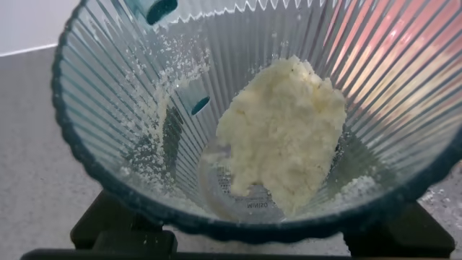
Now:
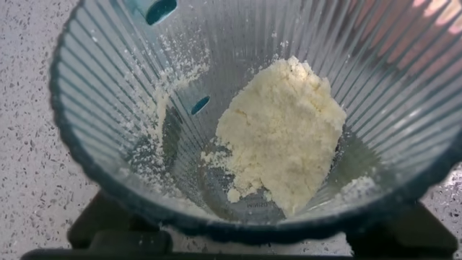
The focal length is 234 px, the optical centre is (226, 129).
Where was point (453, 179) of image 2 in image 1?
hidden
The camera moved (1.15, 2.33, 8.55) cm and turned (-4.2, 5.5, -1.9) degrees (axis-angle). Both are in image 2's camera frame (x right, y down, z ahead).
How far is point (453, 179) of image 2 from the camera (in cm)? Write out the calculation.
Match in image 1: hidden, so can't triangulate
Depth ≈ 13.3 cm
